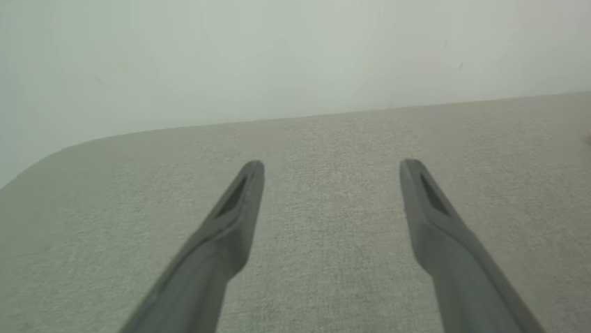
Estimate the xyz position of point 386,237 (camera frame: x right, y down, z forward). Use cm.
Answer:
(6.3, 4.9, 23.2)

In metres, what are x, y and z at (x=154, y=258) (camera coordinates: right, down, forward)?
(-0.098, 0.064, 0.248)

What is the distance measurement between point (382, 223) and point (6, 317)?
25.4cm

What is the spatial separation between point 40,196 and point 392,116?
0.38m

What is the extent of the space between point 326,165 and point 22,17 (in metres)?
0.54

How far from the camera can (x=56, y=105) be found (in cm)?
60.4

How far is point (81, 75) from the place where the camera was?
0.57 metres

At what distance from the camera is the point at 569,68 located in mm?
538

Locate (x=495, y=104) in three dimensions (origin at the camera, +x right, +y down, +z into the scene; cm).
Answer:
(24.3, -7.6, 39.0)

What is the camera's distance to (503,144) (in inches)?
12.06

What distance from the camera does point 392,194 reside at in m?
0.27

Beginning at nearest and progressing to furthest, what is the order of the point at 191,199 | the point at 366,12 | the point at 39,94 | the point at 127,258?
the point at 127,258, the point at 191,199, the point at 366,12, the point at 39,94

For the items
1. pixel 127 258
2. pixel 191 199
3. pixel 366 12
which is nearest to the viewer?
pixel 127 258

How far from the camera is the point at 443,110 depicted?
38.9 centimetres

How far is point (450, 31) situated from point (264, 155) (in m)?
0.38

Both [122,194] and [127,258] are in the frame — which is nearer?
[127,258]

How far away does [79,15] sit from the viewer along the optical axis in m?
0.52

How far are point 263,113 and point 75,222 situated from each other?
13.82 inches

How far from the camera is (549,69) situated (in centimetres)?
54.1

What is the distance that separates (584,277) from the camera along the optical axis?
184 mm

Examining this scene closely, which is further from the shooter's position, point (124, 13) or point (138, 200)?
point (124, 13)

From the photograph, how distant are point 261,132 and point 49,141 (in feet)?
1.55

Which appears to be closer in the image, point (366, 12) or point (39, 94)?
point (366, 12)
